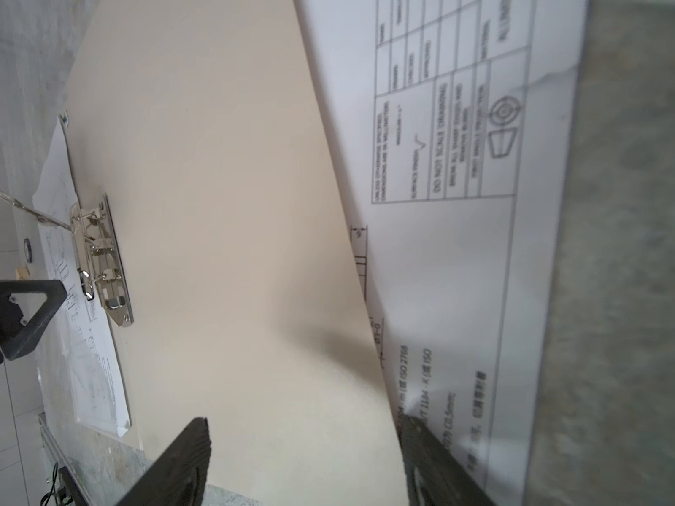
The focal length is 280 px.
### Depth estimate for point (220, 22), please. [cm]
Point (220, 22) sits about 12.7 centimeters away.

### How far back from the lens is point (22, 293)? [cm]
Its depth is about 20.8 centimeters.

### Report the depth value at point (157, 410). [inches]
The depth is 7.9 inches.

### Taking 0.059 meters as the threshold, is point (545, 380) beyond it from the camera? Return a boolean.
true

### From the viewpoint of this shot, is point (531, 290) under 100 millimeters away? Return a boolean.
true

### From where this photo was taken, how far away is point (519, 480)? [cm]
Point (519, 480) sits about 8.3 centimeters away.

